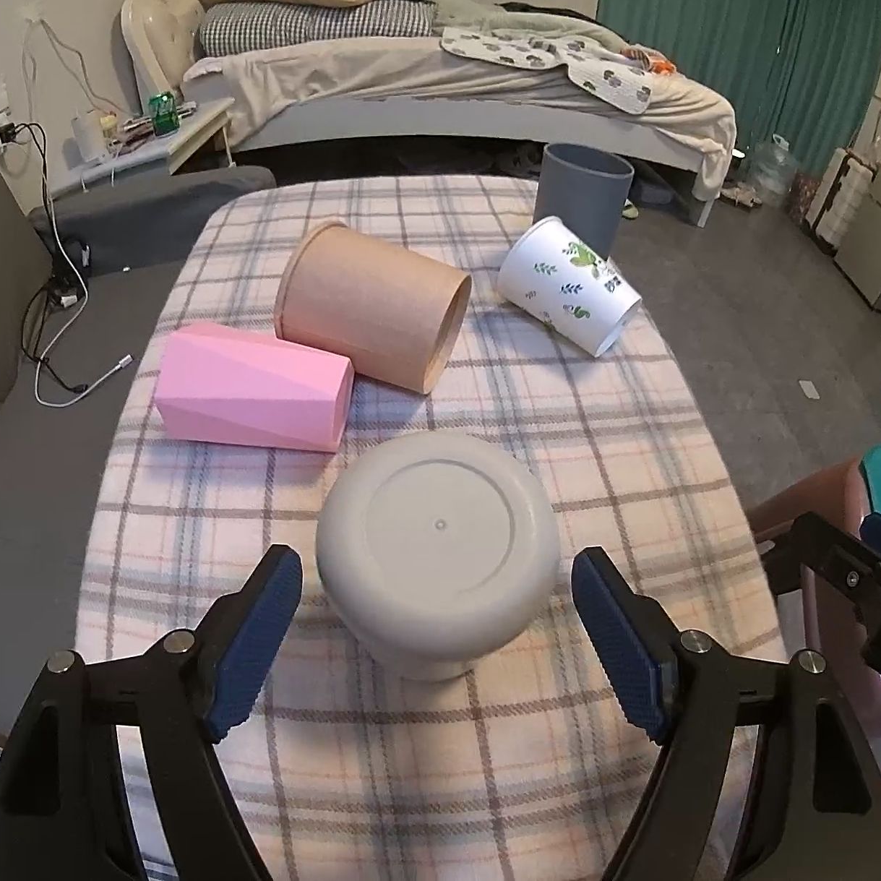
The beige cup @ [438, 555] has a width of seven centimetres.
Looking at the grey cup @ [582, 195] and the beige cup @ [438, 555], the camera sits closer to the beige cup.
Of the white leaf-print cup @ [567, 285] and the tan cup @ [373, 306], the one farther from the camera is the white leaf-print cup.
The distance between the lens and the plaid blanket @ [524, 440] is twenty-five centimetres.
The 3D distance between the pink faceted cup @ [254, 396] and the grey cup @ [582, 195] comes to twenty-six centimetres.
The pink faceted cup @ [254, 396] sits twenty centimetres from the camera.
